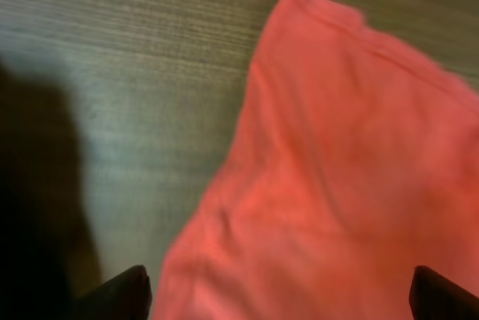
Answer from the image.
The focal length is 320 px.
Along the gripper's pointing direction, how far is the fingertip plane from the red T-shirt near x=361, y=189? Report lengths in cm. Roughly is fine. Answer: 11
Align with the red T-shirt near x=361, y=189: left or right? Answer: right
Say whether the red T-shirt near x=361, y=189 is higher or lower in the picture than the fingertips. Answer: higher
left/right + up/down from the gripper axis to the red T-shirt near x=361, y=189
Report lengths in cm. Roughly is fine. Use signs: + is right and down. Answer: [5, 3]
